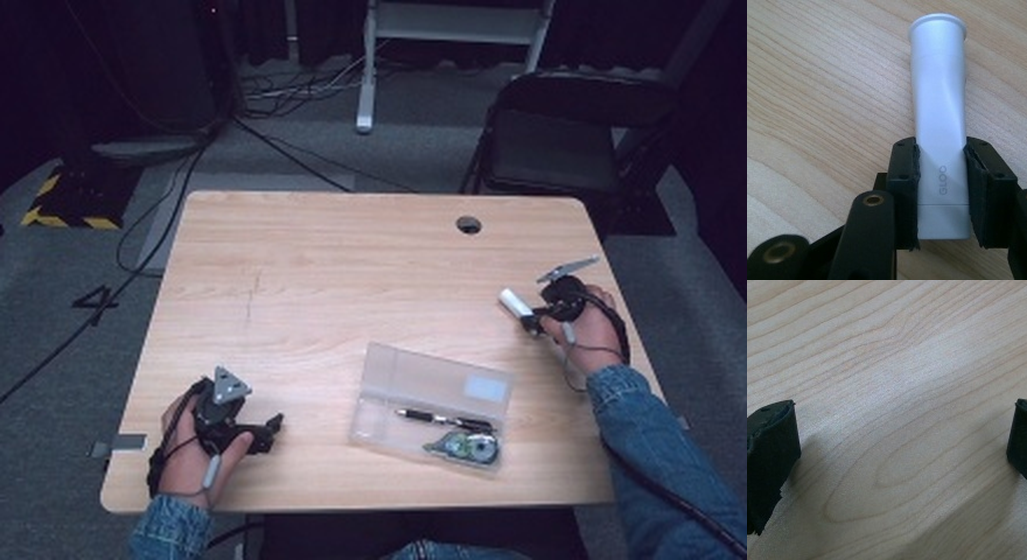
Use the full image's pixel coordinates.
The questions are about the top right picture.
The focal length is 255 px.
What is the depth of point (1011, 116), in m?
0.122
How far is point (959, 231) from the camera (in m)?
0.073
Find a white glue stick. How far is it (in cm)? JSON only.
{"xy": [940, 105], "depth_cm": 8.2}
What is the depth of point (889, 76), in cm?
12.6
